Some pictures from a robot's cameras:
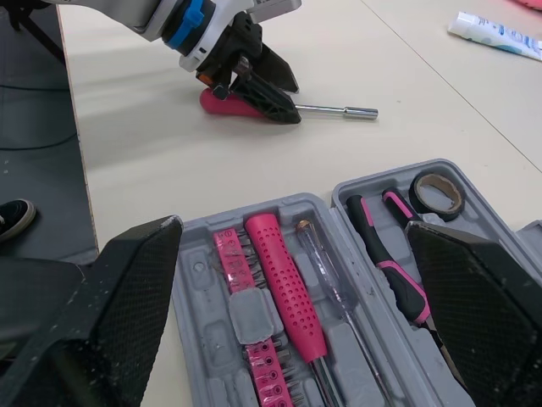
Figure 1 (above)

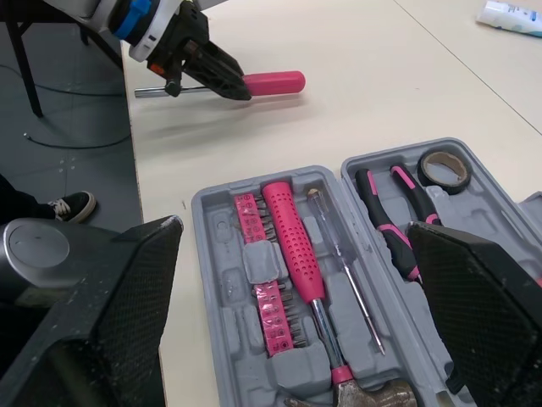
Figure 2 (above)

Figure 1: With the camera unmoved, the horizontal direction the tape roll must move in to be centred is left.
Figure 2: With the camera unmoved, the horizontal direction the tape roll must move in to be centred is left.
